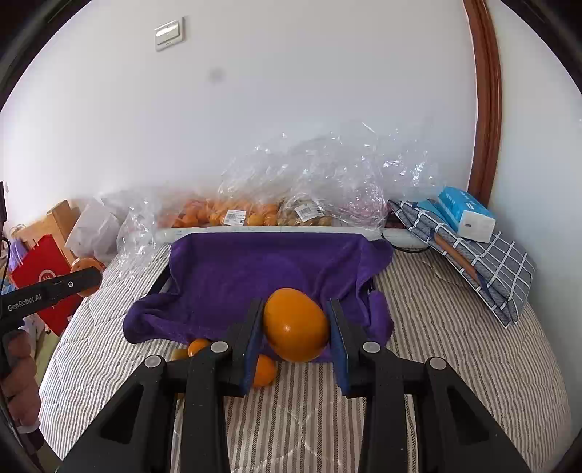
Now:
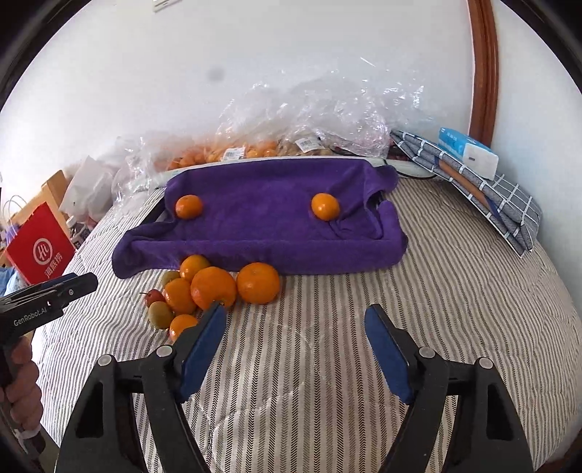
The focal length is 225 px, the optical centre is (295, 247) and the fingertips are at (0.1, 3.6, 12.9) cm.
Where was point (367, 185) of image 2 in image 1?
[361, 267]
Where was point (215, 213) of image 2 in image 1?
[218, 286]
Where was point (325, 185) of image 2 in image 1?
[321, 263]
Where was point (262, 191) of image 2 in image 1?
[262, 265]
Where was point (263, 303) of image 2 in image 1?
[261, 385]
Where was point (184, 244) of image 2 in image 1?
[189, 321]
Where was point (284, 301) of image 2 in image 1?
[279, 385]
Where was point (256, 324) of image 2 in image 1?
[255, 403]
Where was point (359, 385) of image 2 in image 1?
[336, 453]
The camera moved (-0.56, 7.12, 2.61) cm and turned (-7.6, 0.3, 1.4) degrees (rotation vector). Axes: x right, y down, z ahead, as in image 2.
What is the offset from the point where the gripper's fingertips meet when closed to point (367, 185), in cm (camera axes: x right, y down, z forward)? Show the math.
Match in image 1: (361, 267)
Lens distortion: too large to triangulate
Estimated depth ≈ 28.7 cm
Right of the camera ≈ 9.8 cm
Down from the camera ≈ -8.5 cm
Offset = (right, down, depth) − fingertips = (9.8, -8.5, 28.7) − (0.1, 3.6, 12.9) = (9.7, -12.1, 15.8) cm
Would the fingertips close on that exact spot? no
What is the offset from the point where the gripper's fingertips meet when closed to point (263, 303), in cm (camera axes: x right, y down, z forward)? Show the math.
Match in image 1: (261, 385)
Lens distortion: too large to triangulate
Estimated depth ≈ 19.8 cm
Right of the camera ≈ -2.9 cm
Down from the camera ≈ 5.1 cm
Offset = (right, down, depth) − fingertips = (-2.9, 5.1, 19.8) − (0.1, 3.6, 12.9) = (-3.0, 1.5, 6.9) cm
Would the fingertips close on that exact spot? no
